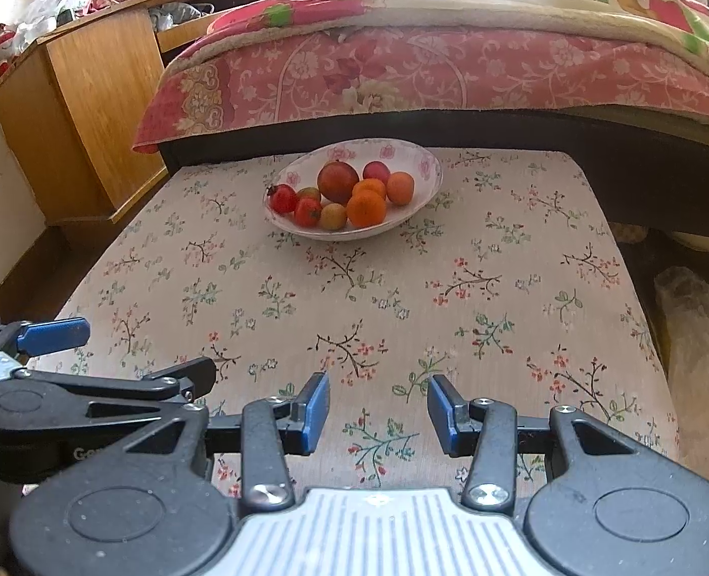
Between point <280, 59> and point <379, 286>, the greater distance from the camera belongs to point <280, 59>.
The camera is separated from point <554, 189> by 34.3 cm.
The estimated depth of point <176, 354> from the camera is 28.8 cm.
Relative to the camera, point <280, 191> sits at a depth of 34.8 cm.
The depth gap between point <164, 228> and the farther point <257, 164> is 6.9 cm.
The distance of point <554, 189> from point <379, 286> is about 21.7 cm.
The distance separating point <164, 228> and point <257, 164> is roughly 15.7 cm.
